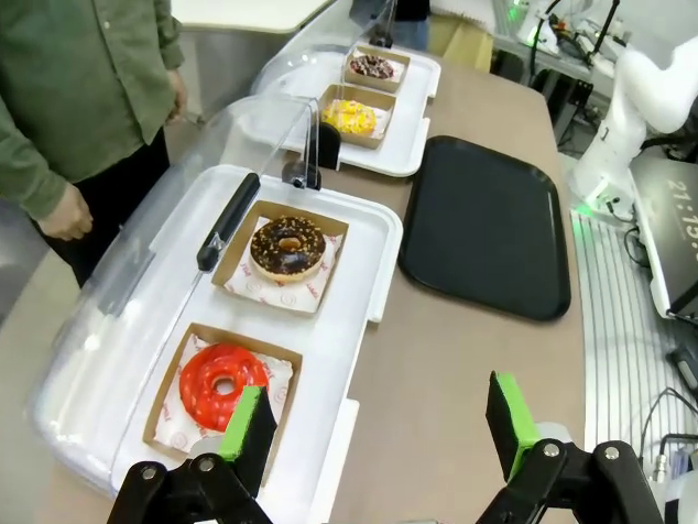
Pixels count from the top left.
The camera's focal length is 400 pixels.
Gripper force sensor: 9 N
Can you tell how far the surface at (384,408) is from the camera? Around 0.418 metres.
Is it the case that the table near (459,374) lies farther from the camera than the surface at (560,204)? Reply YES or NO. NO.
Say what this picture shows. It shows a gripper's view of a table with boxed donuts on white trays, an empty black tray and people standing nearby.
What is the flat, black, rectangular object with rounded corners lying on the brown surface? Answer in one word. Tray
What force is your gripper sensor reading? My gripper force sensor reads 9 N.
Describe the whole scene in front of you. Donuts in open cardboard boxes sit on white trays with clear covers, next to an empty black tray on a brown table. A person in a green top stands on the left, and white robotic equipment is on the right. The black and green fingers of your gripper show at the bottom.
